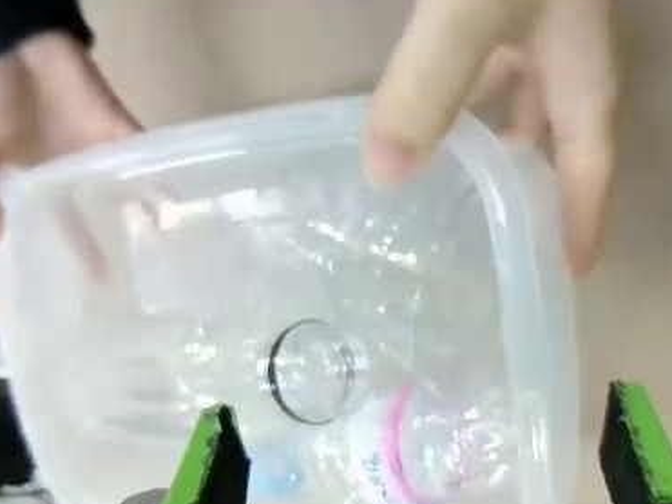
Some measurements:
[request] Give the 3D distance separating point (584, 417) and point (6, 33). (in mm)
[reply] 410 mm.
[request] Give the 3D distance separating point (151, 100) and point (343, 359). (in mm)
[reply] 287 mm.
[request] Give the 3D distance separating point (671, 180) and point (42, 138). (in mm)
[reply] 351 mm.
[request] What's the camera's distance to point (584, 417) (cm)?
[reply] 37.8 cm.
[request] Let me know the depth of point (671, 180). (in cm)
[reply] 32.2 cm.
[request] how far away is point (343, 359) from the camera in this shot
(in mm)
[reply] 390 mm.
